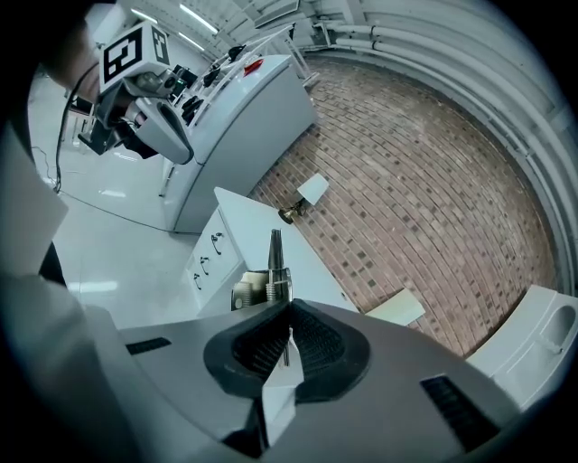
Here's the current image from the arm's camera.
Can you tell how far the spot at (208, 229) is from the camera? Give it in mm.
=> Its depth is about 653 mm.
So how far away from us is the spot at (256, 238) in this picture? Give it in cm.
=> I'd say 54.8 cm.
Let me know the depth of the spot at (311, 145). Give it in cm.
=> The camera is 102.1 cm from the spot at (311, 145).
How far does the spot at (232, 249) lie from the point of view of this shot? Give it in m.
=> Depth: 0.542 m.
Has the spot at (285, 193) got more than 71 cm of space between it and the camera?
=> yes
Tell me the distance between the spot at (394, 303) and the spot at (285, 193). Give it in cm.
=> About 105.8 cm apart.
